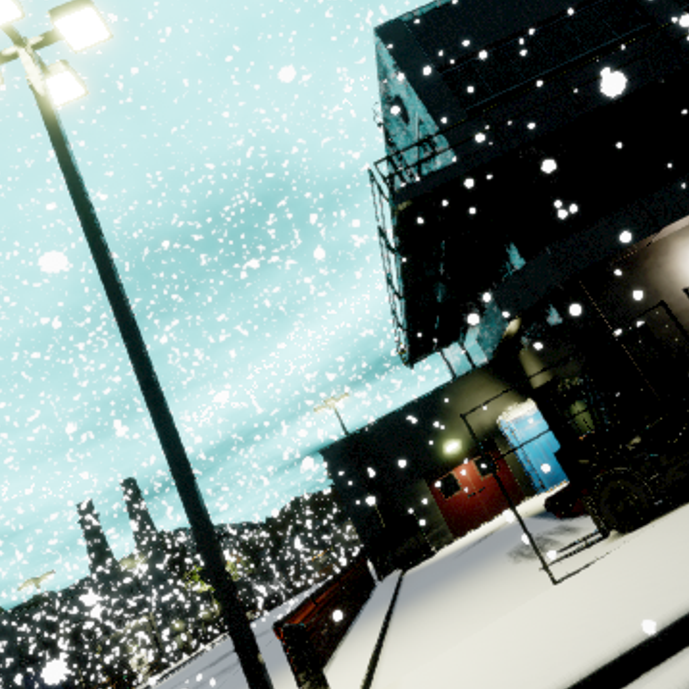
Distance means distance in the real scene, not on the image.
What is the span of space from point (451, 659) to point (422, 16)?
18.9m

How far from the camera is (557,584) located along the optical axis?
737 centimetres

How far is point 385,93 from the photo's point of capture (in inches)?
874

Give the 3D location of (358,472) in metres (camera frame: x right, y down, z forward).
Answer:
(0.67, 4.57, 23.60)

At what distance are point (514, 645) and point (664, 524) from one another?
93.0 inches

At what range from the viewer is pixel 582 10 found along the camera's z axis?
1842 centimetres

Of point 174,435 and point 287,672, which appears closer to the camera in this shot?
point 174,435

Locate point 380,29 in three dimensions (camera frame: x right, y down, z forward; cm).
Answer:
(120, -1027, 1887)

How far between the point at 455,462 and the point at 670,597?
63.8 feet

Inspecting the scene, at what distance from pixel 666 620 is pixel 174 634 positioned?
226ft

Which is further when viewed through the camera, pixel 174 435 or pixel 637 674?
pixel 174 435

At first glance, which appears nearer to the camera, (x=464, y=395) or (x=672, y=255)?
(x=672, y=255)

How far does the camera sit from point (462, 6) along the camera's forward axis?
62.3 feet

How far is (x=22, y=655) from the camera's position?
57.1m

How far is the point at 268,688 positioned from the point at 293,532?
258 feet

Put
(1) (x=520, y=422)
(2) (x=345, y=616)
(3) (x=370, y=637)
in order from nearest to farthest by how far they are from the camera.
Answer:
(3) (x=370, y=637) < (2) (x=345, y=616) < (1) (x=520, y=422)

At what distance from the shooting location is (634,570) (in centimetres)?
566

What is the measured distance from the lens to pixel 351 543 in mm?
66632

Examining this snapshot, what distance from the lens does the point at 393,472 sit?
77.5 ft

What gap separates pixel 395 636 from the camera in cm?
1064

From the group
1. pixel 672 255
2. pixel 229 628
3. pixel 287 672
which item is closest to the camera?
pixel 229 628

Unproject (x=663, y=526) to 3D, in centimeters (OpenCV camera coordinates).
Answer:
(347, 193, 667)

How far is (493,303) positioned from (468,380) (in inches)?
296
